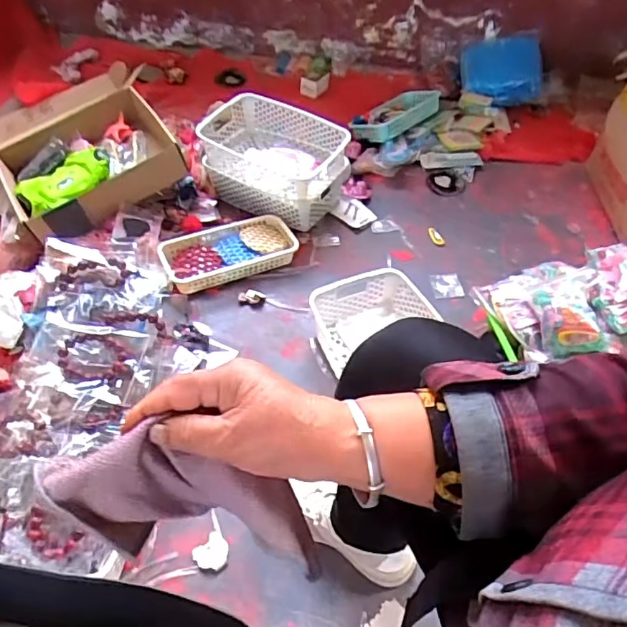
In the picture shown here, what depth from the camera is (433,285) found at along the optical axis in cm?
112.9

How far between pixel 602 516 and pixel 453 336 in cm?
20.7

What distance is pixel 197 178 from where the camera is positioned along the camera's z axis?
4.063 feet

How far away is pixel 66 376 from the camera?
0.740 meters

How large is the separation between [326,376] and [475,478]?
0.657 meters

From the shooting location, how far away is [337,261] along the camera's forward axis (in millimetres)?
1157

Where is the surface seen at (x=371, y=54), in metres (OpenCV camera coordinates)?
(0.185, -0.818, 1.702)

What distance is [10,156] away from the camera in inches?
46.10

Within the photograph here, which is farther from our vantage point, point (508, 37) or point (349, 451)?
point (508, 37)

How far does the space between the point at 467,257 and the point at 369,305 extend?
313 millimetres

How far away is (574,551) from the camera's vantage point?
233 mm

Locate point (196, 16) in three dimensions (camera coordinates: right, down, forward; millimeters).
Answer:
(-385, -979, 1776)

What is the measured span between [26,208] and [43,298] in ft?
1.160

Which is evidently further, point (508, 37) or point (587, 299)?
point (508, 37)

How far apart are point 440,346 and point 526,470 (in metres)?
0.142

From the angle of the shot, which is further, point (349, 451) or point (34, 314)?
point (34, 314)

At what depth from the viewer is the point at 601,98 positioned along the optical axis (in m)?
1.518

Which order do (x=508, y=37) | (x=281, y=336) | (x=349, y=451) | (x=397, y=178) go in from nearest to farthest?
(x=349, y=451) → (x=281, y=336) → (x=397, y=178) → (x=508, y=37)

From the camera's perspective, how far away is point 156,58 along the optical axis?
1.725m

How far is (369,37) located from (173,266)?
3.488 feet

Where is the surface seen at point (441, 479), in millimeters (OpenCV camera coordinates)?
(73, 95, 306)

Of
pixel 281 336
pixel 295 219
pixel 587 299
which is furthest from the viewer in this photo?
pixel 295 219

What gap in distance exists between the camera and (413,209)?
4.173 feet
